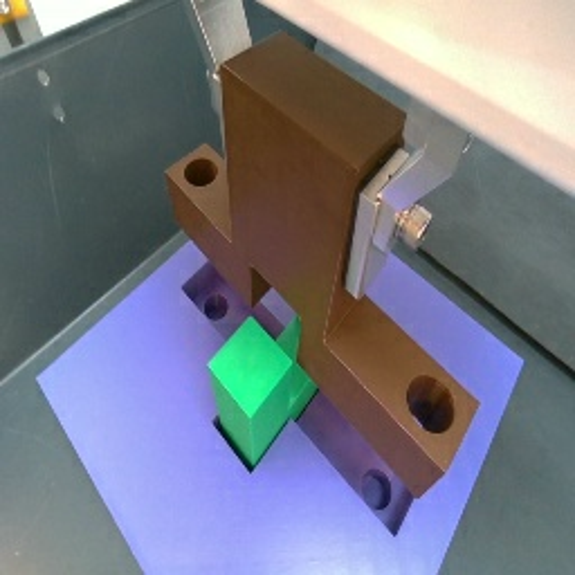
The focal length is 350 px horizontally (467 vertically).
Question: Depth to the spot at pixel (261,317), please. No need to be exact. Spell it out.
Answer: ten inches

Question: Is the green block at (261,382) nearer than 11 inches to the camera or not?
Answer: yep

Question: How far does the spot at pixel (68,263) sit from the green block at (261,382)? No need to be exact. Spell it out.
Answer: eight inches

